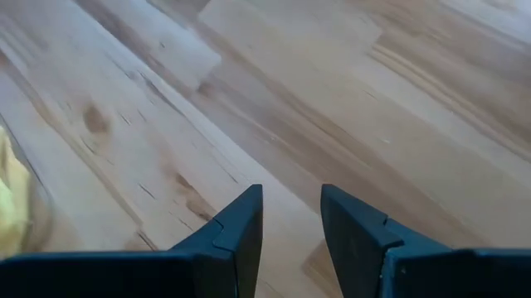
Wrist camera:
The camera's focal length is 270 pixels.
Query: How far in front of the tool tip does the yellow microfiber towel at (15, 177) sit along the gripper's axis, ignoring sideways offset, in cm? Just the number.
Result: 10.7
Query: distance left right from fingers to the yellow microfiber towel, in cm? Just the number. Use signs: + is right.
Result: -22.6
